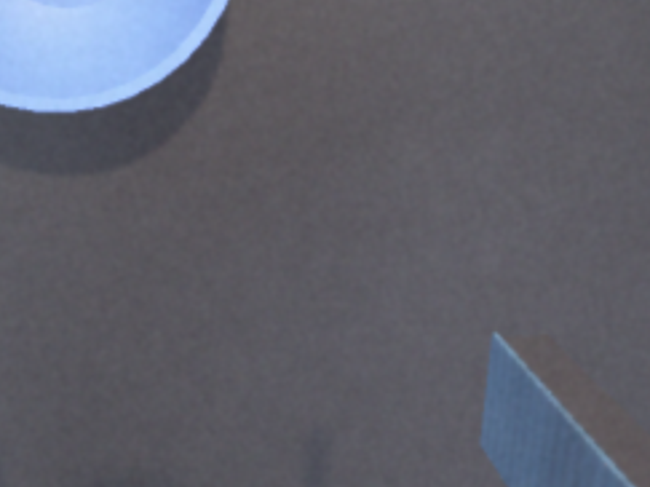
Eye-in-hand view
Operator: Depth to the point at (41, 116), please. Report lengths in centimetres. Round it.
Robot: 18 cm
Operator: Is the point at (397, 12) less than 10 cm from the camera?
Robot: No
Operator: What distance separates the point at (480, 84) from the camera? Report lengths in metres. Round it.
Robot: 0.21 m
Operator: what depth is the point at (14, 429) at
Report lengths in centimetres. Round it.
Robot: 22 cm
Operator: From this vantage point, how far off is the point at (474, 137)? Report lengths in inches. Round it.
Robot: 8 in
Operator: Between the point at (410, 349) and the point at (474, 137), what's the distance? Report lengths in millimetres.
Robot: 70 mm
